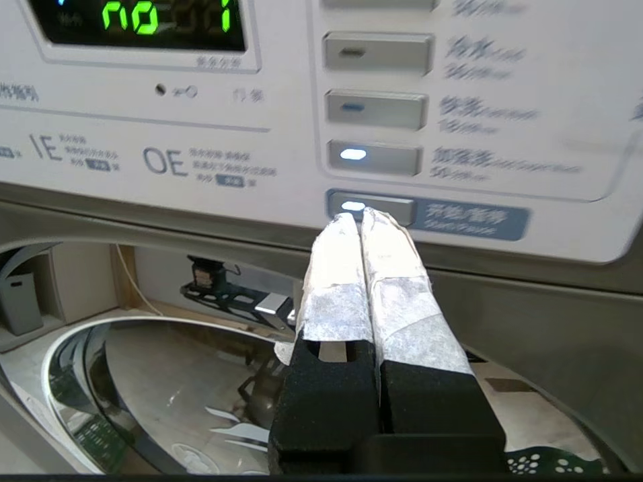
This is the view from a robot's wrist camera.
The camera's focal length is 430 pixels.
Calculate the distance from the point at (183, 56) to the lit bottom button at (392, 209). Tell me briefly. Approximately 7.9 centimetres.
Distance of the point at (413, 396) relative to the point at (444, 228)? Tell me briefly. Estimated: 7.6 centimetres.
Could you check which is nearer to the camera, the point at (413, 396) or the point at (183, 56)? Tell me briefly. The point at (413, 396) is the nearer one.
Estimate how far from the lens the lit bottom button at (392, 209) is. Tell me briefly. About 14.2 centimetres.
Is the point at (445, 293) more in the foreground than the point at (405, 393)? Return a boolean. false
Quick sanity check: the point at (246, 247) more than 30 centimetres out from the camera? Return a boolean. false
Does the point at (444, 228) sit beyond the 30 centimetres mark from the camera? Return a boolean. false
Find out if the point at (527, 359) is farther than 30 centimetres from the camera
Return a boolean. false
